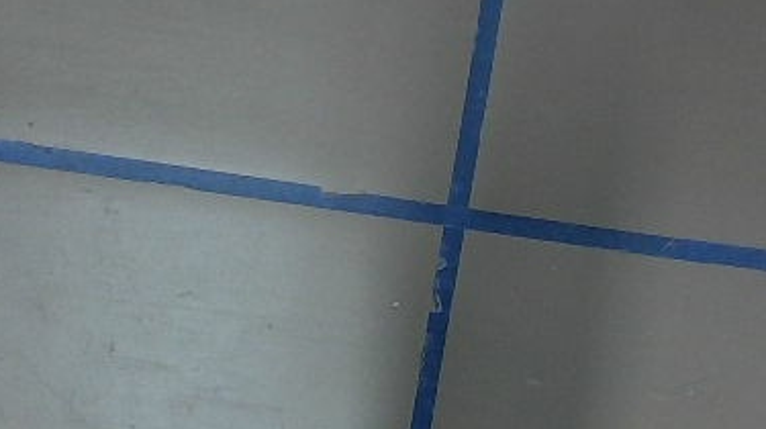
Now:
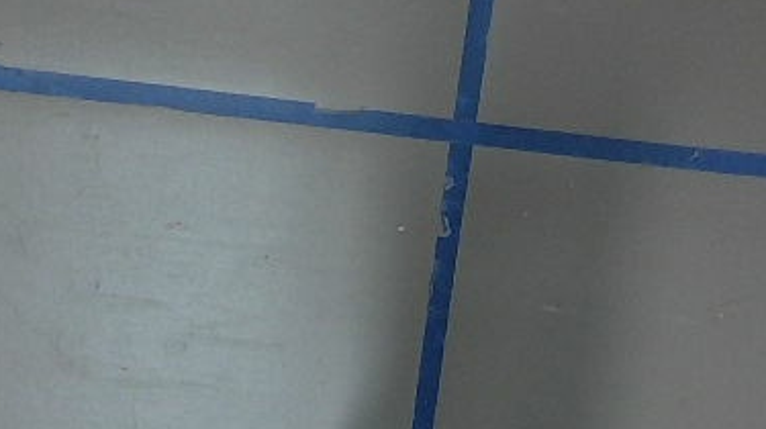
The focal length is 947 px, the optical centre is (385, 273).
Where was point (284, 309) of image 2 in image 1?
[285, 375]
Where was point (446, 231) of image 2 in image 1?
[437, 308]
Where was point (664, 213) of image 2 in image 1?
[640, 297]
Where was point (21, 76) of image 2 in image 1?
[50, 154]
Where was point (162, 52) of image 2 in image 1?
[181, 136]
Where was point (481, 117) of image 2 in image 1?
[472, 204]
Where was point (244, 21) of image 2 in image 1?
[257, 111]
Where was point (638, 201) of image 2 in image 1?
[616, 285]
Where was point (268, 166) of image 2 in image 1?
[275, 243]
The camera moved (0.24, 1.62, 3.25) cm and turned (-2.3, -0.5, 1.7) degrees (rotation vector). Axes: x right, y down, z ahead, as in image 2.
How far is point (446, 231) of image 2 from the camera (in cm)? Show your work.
Match in image 1: (437, 308)
Lens distortion: small
Corrected for the turn = (437, 308) rotated by (2.3, 0.5, -1.7) degrees = (446, 268)
Parallax in y = 268 − 231 = 37 px
Pixels from centre = 268 − 273 = -5 px
Depth = (focal length × move down − pixels from centre × move ahead) ÷ parallax = (947 × 1.62 − (-5) × 3.25) ÷ 37 = (1534.14 − (-16.25)) ÷ 37 = 1550.39 ÷ 37 = 41.9 cm
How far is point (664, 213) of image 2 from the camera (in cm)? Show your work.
Match in image 1: (640, 297)
Lens distortion: small
Corrected for the turn = (640, 297) rotated by (2.3, 0.5, -1.7) degrees = (649, 251)
Parallax in y = 251 − 213 = 38 px
Pixels from centre = 251 − 273 = -22 px
Depth = (focal length × move down − pixels from centre × move ahead) ÷ parallax = (947 × 1.62 − (-22) × 3.25) ÷ 38 = (1534.14 − (-71.5)) ÷ 38 = 1605.64 ÷ 38 = 42.3 cm
